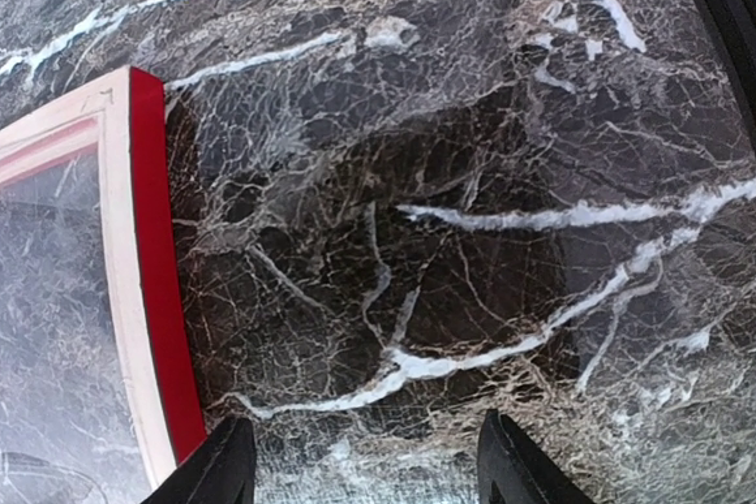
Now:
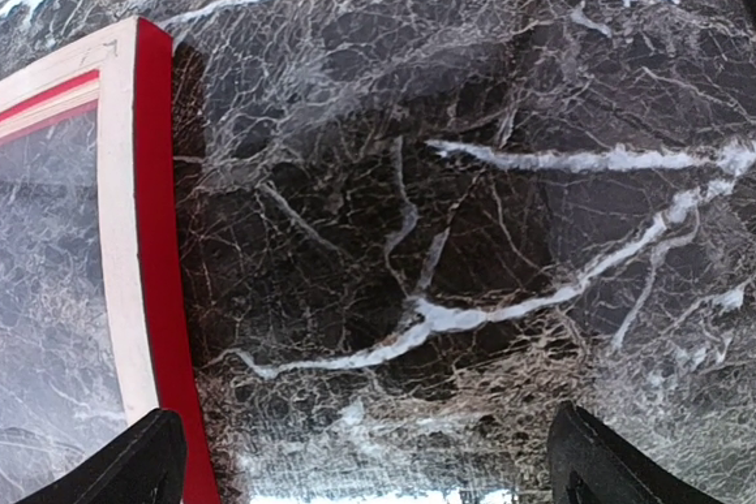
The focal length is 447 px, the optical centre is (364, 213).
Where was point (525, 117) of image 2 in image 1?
[490, 180]
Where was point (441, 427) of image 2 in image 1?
[419, 462]
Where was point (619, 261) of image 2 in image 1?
[582, 311]
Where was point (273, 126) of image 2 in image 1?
[258, 193]
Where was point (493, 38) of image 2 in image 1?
[459, 102]
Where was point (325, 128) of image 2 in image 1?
[305, 195]
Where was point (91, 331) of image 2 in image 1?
[105, 374]
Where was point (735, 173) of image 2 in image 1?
[701, 220]
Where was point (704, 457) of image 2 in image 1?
[673, 487]
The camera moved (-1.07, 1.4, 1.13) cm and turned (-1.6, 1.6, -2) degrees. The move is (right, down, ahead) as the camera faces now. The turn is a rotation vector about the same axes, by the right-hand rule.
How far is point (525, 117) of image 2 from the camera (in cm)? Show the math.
Same point in image 1: (490, 180)
Lens distortion: too large to triangulate
Estimated depth ~ 11.3 cm
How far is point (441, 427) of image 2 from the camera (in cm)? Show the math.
Same point in image 1: (419, 462)
Lens distortion: too large to triangulate
Estimated depth ~ 11.6 cm
